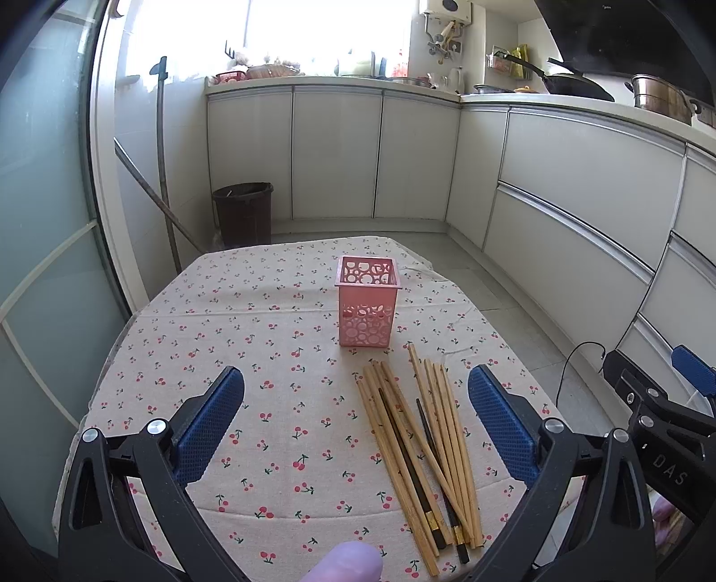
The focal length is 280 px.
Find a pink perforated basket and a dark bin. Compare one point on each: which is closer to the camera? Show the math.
Pink perforated basket: pixel (356, 318), depth ≈ 34.5 cm
Dark bin: pixel (242, 205), depth ≈ 93.4 cm
Depths: 34.5 < 93.4
Answer: pink perforated basket
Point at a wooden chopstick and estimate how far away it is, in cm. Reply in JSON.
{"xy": [473, 508], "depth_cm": 18.2}
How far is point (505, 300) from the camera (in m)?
0.968
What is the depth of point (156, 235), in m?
0.662
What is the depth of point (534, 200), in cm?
76.8
